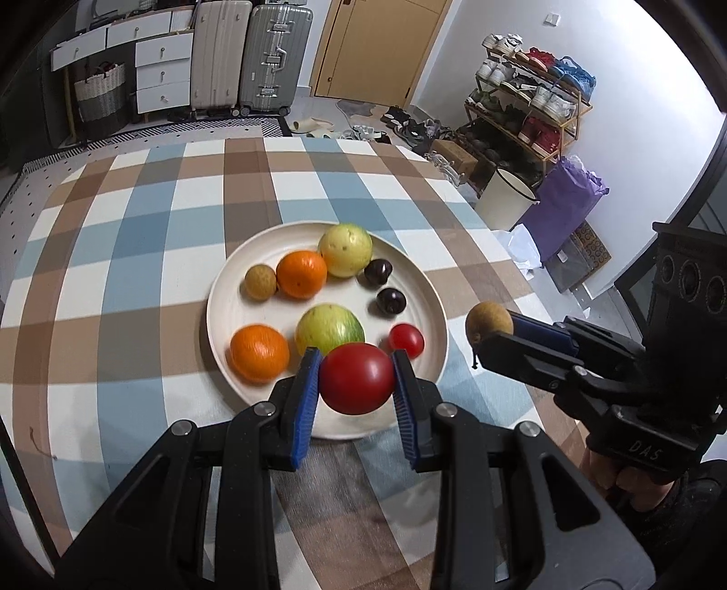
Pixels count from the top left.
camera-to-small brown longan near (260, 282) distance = 0.211 m
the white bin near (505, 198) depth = 1.094 m
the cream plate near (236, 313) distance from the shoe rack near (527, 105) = 1.563 m
